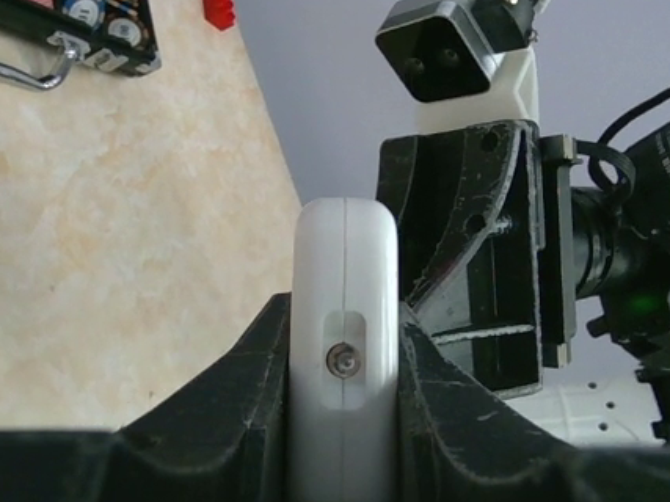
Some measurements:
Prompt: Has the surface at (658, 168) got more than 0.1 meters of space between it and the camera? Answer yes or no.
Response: yes

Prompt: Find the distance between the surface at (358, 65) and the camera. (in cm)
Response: about 83.6 centimeters

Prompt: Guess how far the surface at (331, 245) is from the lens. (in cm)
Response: about 10.9 centimeters

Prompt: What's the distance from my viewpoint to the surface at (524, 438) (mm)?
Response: about 81 millimeters

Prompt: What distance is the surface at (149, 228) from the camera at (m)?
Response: about 0.570 meters

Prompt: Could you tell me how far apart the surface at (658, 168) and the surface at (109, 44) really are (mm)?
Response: about 413 millimeters

